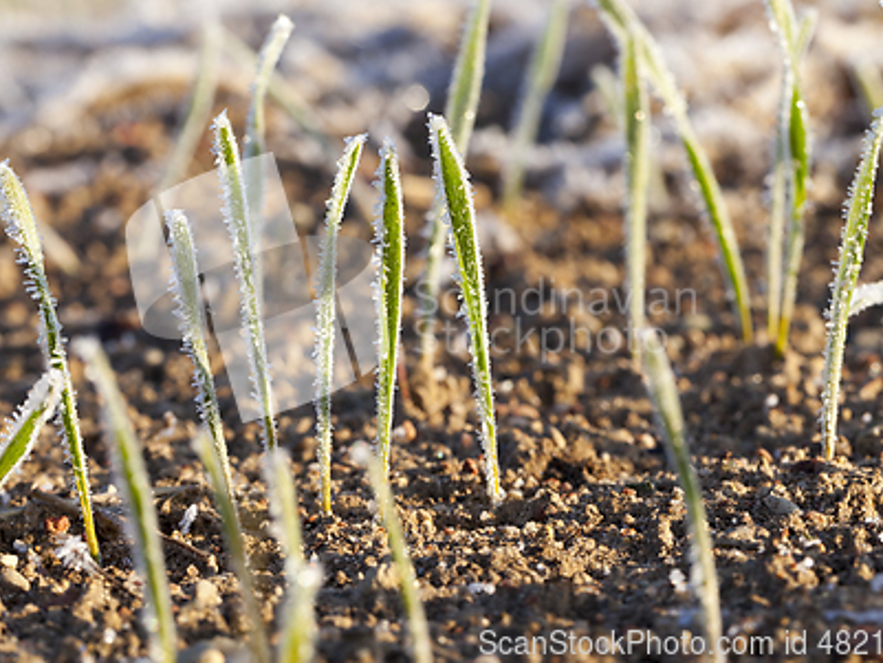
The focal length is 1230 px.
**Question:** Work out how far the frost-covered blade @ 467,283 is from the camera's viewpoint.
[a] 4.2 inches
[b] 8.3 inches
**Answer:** b

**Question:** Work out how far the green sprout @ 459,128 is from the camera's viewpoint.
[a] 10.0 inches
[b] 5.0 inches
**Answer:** a

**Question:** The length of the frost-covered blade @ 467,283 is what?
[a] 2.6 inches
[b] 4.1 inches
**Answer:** a

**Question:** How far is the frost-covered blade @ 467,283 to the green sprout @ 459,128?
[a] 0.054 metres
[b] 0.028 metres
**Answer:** a

